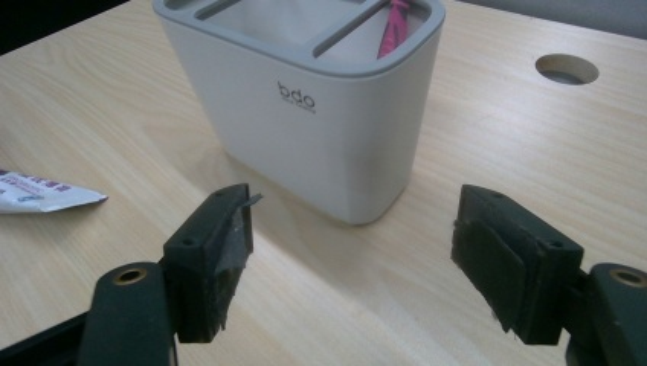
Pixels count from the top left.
**Question:** How much is the distance from the toothpaste tube located at (41, 191) to the pink toothbrush located at (397, 29) (cm)?
**Answer:** 24.3

**Question:** How far from the camera would you say the white holder located at (305, 115) is (cm)?
**Answer:** 15.0

**Question:** Tell me how far into the scene the toothpaste tube located at (41, 191) sits, measured from the camera. [cm]
**Answer:** 21.8

